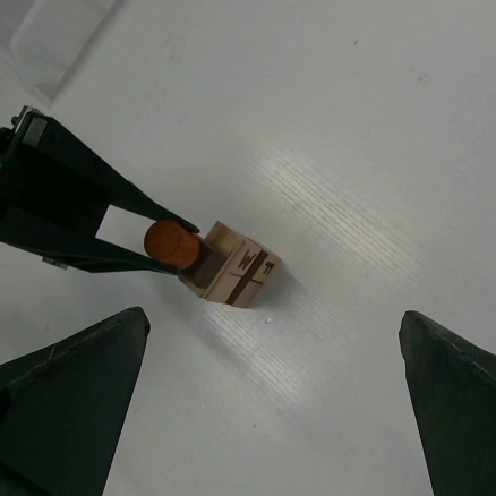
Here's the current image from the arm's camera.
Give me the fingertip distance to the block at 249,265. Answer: about 25cm
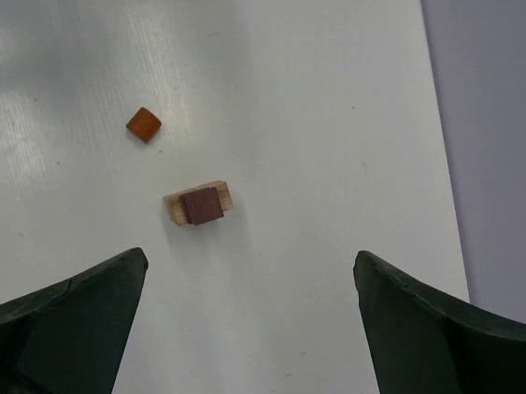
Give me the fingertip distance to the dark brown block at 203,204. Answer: about 20cm
